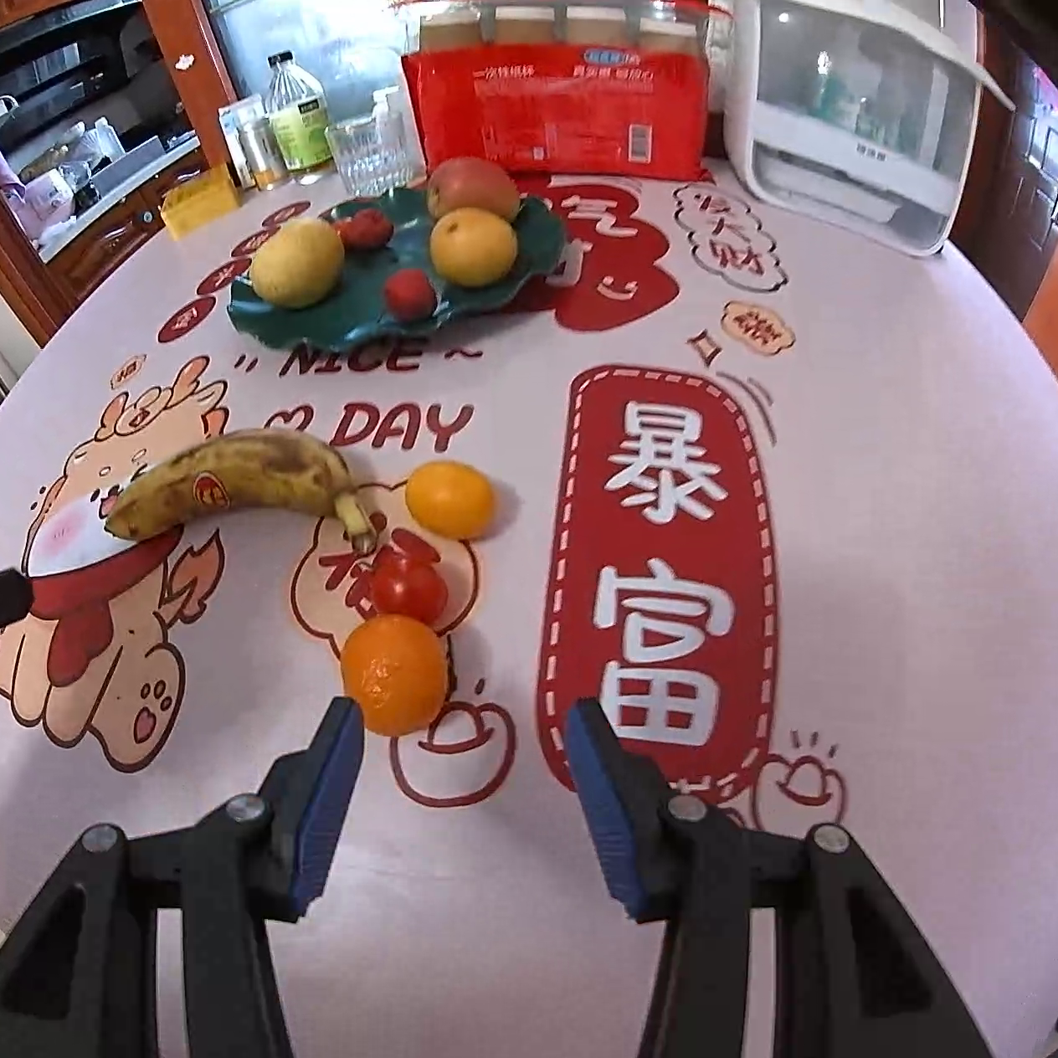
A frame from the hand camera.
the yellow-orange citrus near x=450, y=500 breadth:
4 centimeters
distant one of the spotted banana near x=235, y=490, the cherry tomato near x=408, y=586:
the spotted banana
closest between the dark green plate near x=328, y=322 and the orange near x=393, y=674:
the orange
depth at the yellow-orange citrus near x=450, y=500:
19 centimeters
